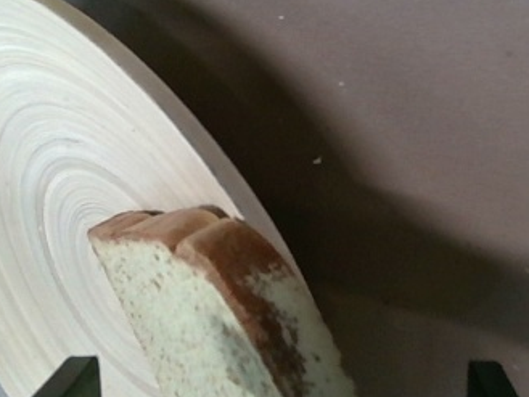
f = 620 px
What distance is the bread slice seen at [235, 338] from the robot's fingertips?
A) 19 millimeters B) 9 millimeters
A
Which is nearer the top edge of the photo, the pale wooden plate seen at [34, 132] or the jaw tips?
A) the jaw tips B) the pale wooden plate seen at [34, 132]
B
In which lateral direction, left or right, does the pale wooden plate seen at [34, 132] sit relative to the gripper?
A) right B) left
B
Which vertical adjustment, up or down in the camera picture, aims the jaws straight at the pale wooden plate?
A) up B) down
A
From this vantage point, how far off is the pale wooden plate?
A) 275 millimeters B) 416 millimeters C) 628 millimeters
A
